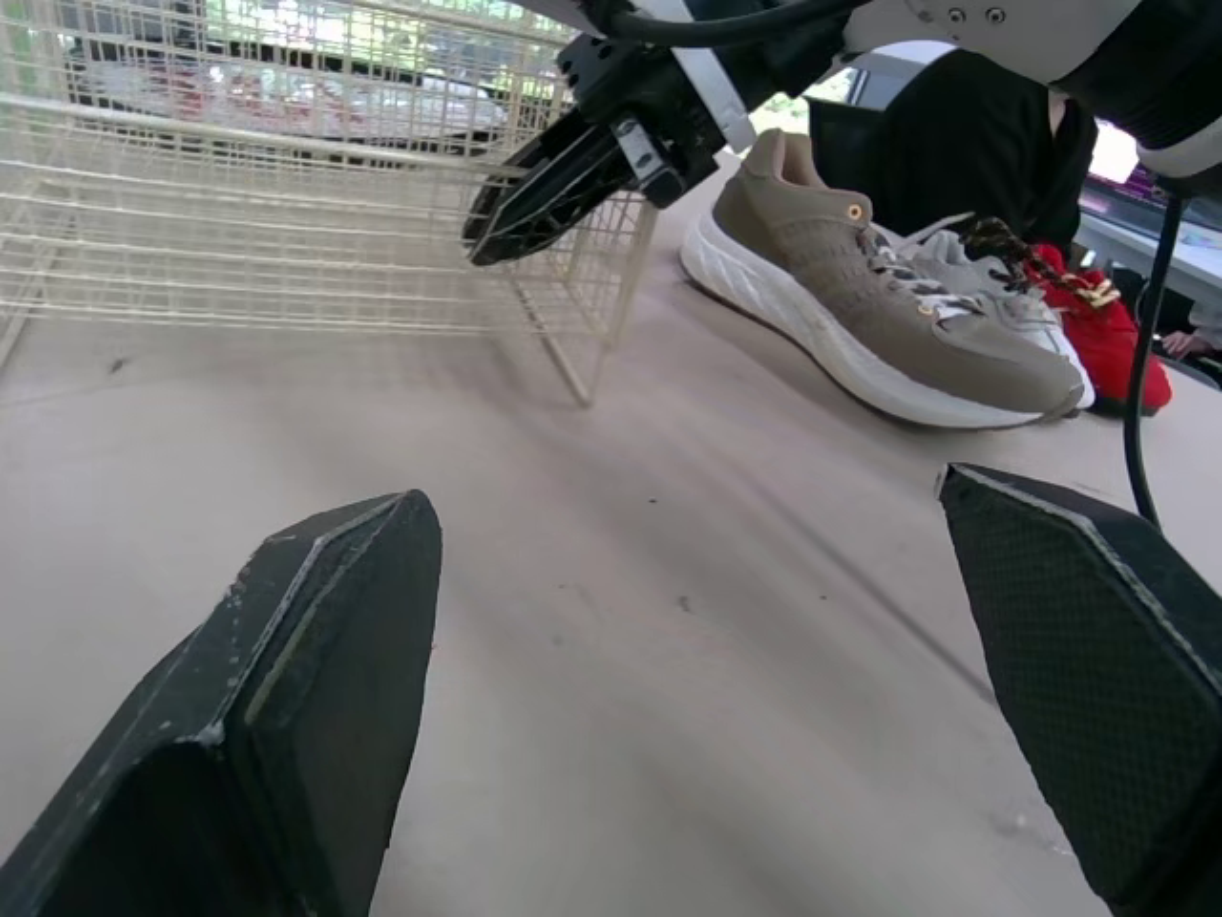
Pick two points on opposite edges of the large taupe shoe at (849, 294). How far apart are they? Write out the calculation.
Real size ≈ 21.5 cm
Edge pixels: (726, 189), (1002, 425)
Size in the image = √((1002 - 726)² + (425 - 189)²) = 363 px
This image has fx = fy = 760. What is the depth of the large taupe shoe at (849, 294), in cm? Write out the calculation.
Distance from the camera = focal length · real size / size in the image = 760 · 21.5 / 363 = 45.0 cm
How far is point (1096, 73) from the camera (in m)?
0.245
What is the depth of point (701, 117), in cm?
27.5
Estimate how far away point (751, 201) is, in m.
0.466
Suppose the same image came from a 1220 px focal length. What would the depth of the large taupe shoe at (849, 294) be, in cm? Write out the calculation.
Distance from the camera = focal length · real size / size in the image = 1220 · 21.5 / 363 = 72.3 cm
